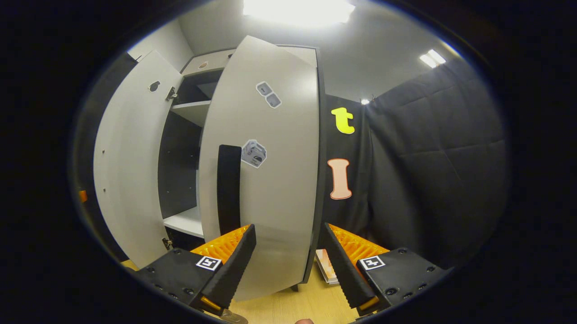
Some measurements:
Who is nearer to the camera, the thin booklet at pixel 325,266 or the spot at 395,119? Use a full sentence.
Between the spot at 395,119 and the thin booklet at pixel 325,266, the nearer to the camera turns out to be the thin booklet at pixel 325,266.
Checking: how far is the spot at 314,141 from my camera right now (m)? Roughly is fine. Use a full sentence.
The spot at 314,141 sits 0.35 meters from the camera.
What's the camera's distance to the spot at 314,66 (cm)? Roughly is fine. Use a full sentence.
In this image, the depth of the spot at 314,66 is roughly 36 centimeters.
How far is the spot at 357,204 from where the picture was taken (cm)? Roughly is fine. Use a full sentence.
In this image, the depth of the spot at 357,204 is roughly 95 centimeters.
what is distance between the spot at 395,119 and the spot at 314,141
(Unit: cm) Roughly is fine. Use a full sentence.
The spot at 314,141 lies at a distance from the spot at 395,119 of about 86 centimeters.
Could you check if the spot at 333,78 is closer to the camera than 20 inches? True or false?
False.
